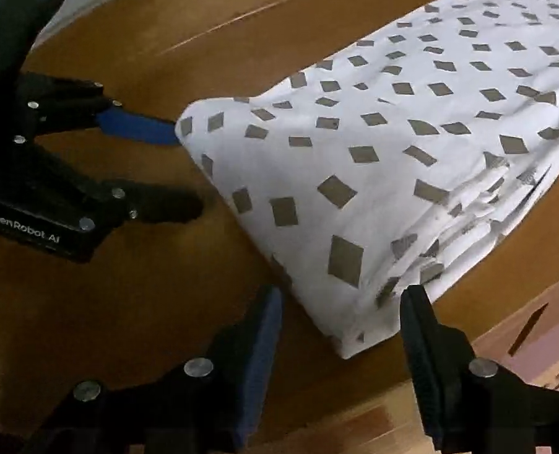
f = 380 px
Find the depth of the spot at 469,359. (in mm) 83 mm
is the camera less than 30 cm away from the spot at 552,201 Yep
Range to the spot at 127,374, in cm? 17.6 cm
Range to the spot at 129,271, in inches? 8.3 in
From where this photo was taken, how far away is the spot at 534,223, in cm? 15.6 cm
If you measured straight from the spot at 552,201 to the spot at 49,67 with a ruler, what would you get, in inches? 17.1 in
